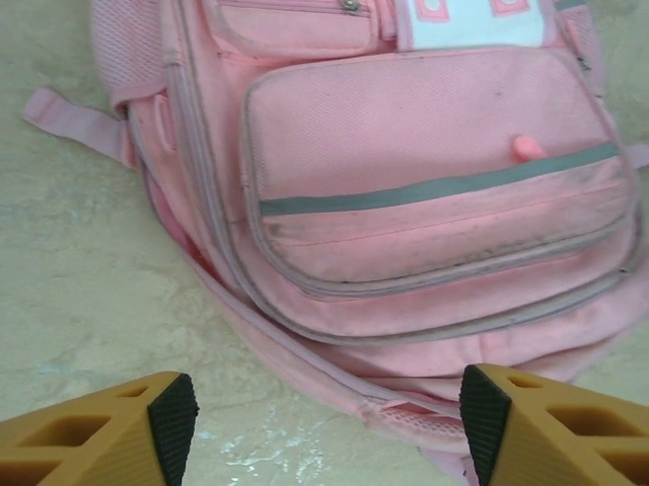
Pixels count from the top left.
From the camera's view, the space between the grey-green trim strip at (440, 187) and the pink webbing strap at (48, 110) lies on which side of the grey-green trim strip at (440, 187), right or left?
left

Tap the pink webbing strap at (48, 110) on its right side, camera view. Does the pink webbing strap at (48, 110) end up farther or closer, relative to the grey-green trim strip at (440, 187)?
farther

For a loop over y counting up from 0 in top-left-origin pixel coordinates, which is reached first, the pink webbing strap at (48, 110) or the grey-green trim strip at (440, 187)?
the pink webbing strap

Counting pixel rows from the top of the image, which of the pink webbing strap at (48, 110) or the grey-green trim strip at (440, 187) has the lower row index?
the pink webbing strap

